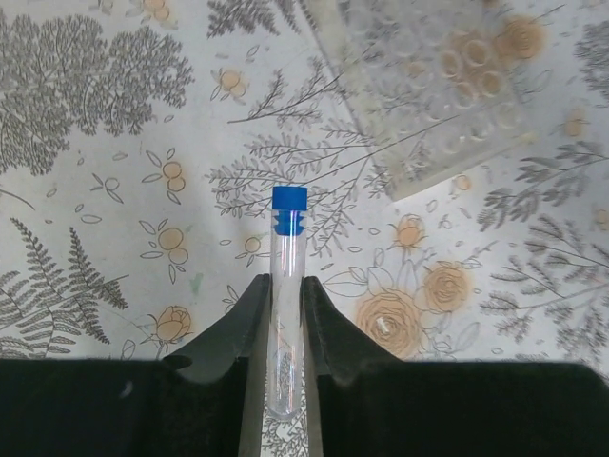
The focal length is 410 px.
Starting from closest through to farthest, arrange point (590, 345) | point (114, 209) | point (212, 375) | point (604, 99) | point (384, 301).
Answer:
point (212, 375)
point (114, 209)
point (384, 301)
point (590, 345)
point (604, 99)

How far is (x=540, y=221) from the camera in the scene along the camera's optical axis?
257mm

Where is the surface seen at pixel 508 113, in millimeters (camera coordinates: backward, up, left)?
(-261, 73, -129)

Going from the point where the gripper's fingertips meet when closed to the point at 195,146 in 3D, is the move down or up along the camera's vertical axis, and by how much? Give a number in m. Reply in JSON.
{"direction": "up", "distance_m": 0.065}

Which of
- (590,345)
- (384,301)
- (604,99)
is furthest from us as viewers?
(604,99)

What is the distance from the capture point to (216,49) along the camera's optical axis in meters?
0.229

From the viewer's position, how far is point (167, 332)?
0.680 ft

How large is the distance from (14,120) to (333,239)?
0.178 meters

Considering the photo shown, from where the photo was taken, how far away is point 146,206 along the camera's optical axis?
0.212 metres

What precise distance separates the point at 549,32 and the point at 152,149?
0.873ft

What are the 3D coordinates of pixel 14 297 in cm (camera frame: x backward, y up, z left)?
(-19.5, -3.4, 14.3)

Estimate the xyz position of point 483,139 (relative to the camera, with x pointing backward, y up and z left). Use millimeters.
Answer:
(-256, 55, -111)

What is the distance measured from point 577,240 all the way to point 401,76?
5.97 inches

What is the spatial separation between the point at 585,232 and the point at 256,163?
21.2cm

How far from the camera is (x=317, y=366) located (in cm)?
7.2

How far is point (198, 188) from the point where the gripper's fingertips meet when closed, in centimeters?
9.6

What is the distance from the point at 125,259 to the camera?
0.679ft

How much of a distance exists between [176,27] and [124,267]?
135 mm

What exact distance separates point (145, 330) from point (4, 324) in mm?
66

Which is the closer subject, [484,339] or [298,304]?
[298,304]

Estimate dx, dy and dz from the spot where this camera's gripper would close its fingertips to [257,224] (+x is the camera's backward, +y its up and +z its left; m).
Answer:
(-0.073, 0.023, 0.020)

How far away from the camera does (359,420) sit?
0.042m

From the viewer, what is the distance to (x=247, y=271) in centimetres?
21.9

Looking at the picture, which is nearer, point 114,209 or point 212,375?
point 212,375

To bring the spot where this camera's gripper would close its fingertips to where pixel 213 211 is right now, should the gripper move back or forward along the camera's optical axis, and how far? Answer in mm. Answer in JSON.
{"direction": "forward", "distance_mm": 70}

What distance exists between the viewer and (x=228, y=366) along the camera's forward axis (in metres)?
0.070
